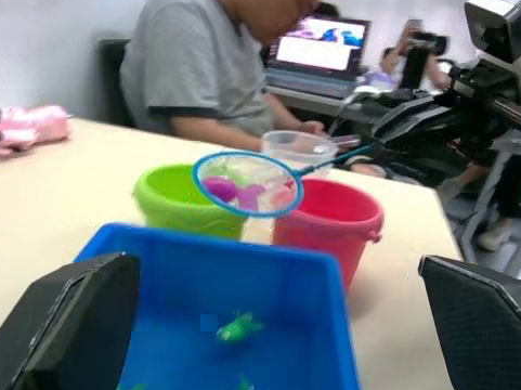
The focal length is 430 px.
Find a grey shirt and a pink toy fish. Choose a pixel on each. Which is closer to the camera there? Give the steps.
Grey shirt: at (191, 65), depth ≈ 89.9 cm
Pink toy fish: at (5, 131), depth ≈ 62.8 cm
Comparison: 62.8 < 89.9
Answer: pink toy fish
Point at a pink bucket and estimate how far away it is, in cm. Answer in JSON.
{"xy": [338, 218], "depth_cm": 38.9}
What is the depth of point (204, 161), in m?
0.34
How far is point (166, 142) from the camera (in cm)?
76.2
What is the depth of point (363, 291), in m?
0.42
